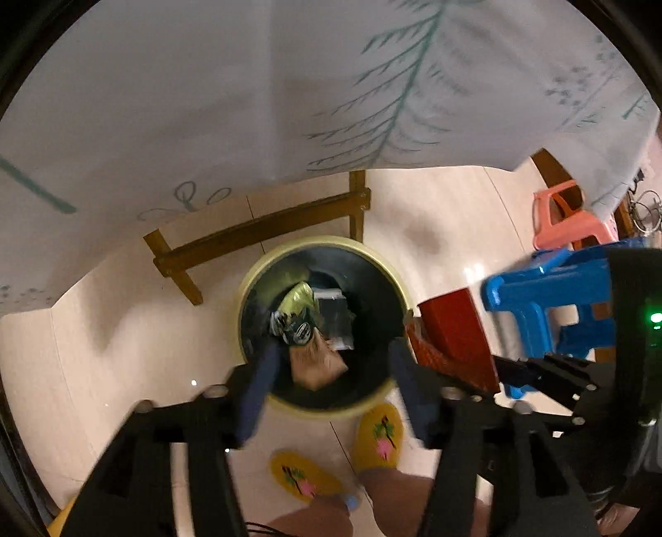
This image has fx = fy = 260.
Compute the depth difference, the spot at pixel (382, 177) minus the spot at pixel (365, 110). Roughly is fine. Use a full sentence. Depth-wise, the spot at pixel (382, 177) exceeds the spot at pixel (365, 110) by 57 centimeters.
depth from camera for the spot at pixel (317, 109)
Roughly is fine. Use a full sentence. Along the camera's viewing axis, the spot at pixel (317, 109) is 6 centimeters out.
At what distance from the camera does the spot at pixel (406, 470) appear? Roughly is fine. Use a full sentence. The range from the camera to the spot at pixel (406, 470) is 51 centimeters.
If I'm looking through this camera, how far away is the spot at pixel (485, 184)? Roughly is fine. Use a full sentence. Along the camera's viewing axis, the spot at pixel (485, 184) is 70 centimeters out.
